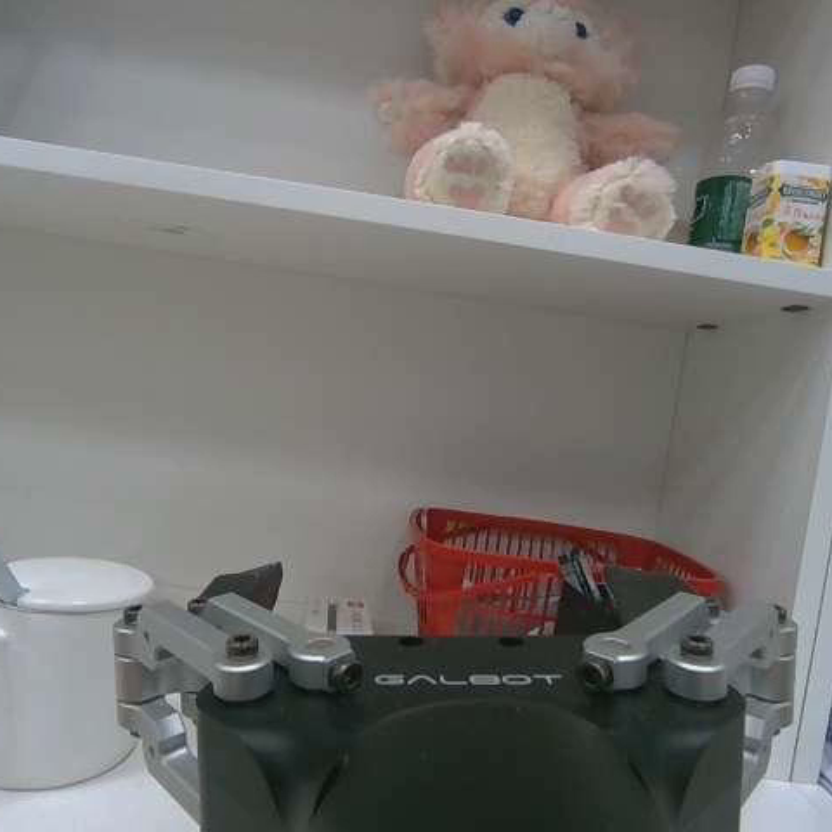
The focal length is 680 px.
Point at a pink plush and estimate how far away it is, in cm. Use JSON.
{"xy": [482, 156], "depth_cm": 44.1}
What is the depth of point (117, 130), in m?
0.65
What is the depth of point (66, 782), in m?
0.34
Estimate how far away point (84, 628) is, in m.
0.34
